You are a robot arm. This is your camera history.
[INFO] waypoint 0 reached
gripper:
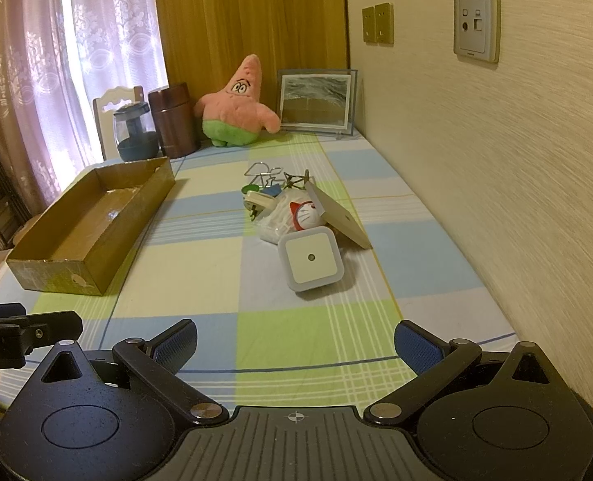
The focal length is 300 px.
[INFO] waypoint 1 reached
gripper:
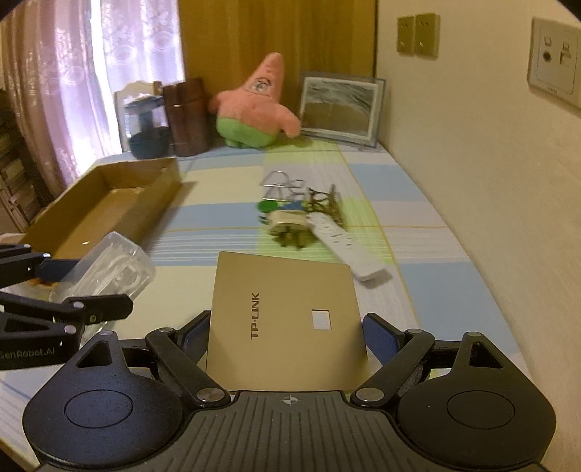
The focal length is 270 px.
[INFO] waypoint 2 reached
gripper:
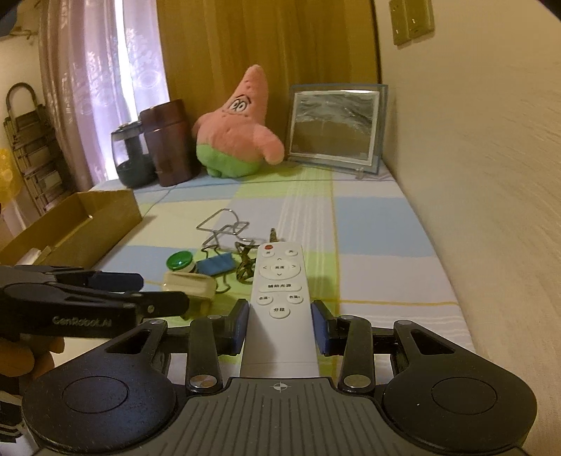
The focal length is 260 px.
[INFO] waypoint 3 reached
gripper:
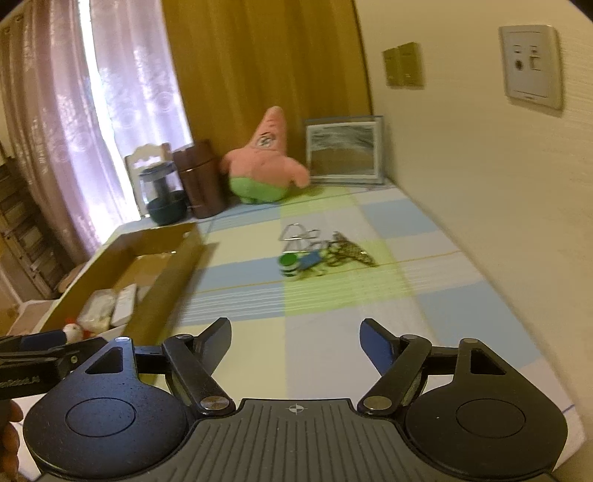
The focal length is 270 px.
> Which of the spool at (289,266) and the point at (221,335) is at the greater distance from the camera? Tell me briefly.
The spool at (289,266) is the more distant one.
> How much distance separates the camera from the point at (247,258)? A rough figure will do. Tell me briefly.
The depth is 50 cm.
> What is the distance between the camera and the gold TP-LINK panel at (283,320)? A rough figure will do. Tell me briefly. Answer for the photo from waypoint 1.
Close to 13 cm.
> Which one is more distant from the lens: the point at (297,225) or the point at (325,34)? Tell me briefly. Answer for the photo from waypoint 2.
I'd go with the point at (325,34).
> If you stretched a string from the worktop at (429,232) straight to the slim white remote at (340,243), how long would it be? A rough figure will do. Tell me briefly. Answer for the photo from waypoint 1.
~15 cm
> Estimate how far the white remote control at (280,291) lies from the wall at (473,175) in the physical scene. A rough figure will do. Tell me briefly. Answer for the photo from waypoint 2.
I'd say 19 cm.
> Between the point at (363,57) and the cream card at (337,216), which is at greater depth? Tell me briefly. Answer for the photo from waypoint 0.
Farther: the point at (363,57)
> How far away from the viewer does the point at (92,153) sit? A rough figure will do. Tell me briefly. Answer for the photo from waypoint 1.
Roughly 141 cm from the viewpoint.
